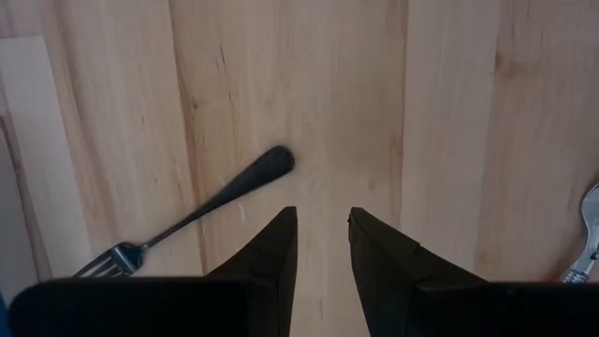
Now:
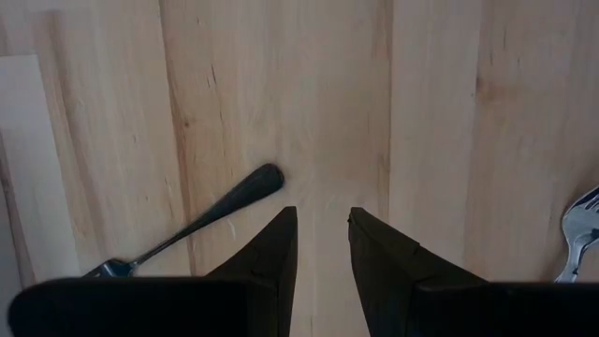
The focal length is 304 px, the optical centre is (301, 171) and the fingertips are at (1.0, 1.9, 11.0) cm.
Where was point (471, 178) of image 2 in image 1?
[487, 160]
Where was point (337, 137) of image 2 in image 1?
[349, 118]
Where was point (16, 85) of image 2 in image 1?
[23, 67]
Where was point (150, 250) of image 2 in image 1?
[161, 233]
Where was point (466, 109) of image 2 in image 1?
[484, 89]
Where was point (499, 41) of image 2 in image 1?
[521, 14]
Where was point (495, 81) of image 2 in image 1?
[516, 57]
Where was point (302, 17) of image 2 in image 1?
out of view
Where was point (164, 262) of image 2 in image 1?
[174, 245]
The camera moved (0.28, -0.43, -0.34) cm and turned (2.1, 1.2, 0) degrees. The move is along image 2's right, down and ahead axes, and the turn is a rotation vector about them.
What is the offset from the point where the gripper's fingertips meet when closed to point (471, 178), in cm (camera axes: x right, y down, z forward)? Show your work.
In image 1: (487, 160)
Lens distortion: small
Without the rotation = (487, 160) rotated by (-2.1, -1.2, 0) degrees = (478, 171)
Disparity in x = 478 - 471 = 7 px, too small to triangulate
Depth ~ 18.4 cm
Right of the camera = (x - centre x) * depth / focal length = (471 - 301) * 18.4 / 304 = 10.3 cm
Down from the camera = (y - centre y) * depth / focal length = (178 - 171) * 18.4 / 304 = 0.4 cm
Offset = (right, down, depth) - fingertips = (10.3, 0.4, 18.4) - (1.0, 1.9, 11.0) = (9.3, -1.5, 7.4) cm
If I closed now, would that point be between the fingertips? no
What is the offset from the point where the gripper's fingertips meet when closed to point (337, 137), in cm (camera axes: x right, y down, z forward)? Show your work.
In image 1: (349, 118)
Lens distortion: small
Without the rotation = (349, 118) rotated by (-2.1, -1.2, 0) degrees = (342, 130)
Disparity in y = 130 - 137 = -7 px, too small to triangulate
Depth ~ 18.9 cm
Right of the camera = (x - centre x) * depth / focal length = (337 - 301) * 18.9 / 304 = 2.2 cm
Down from the camera = (y - centre y) * depth / focal length = (137 - 171) * 18.9 / 304 = -2.1 cm
Offset = (right, down, depth) - fingertips = (2.2, -2.1, 18.9) - (1.0, 1.9, 11.0) = (1.2, -4.0, 7.9) cm
If I closed now, would that point be between the fingertips? no
